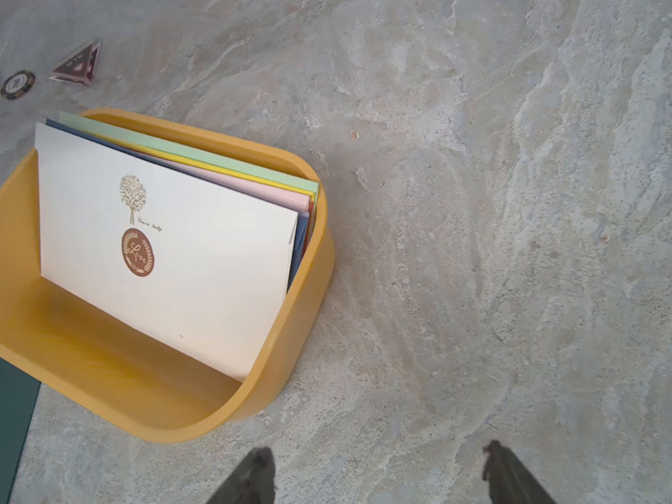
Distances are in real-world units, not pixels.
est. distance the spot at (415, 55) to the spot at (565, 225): 0.196 m
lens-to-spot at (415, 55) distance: 0.320 m
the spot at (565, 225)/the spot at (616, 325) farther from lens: The spot at (565, 225)
